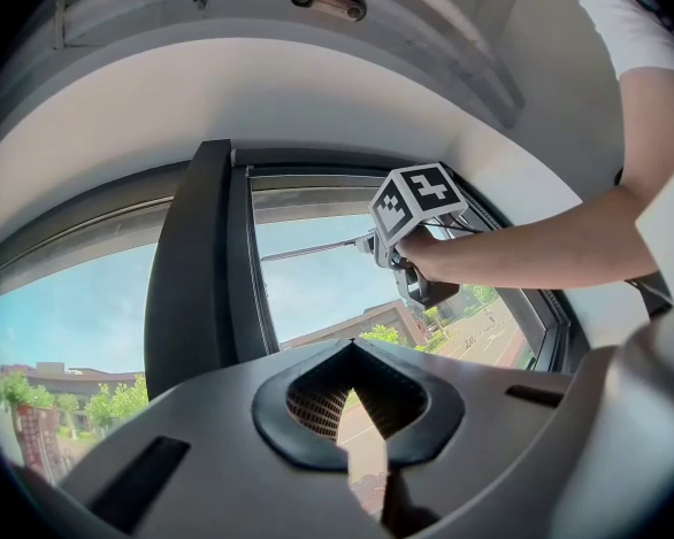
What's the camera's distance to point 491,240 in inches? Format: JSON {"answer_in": 5.2}
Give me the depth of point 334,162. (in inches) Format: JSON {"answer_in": 15.2}
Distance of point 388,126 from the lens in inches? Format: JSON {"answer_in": 17.5}
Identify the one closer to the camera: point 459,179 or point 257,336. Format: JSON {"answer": "point 257,336"}
